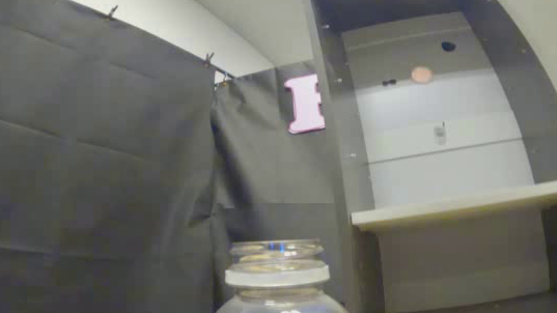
[request] From where this photo was taken, how far away is the spot at (301,113) in metres? Round it. Number only.
[reply] 1.45
[request] Estimate how far the spot at (22,78) lies from the spot at (439,43) in the physical scene. Measure in metres. Round it. Number only.
[reply] 1.28
[request] The spot at (276,2) vs the spot at (439,43): is the first one nearer the camera? Answer yes or no.
[reply] no
[request] Report the depth value at the spot at (70,116). Measure in metres. Round it. Number only.
[reply] 0.97
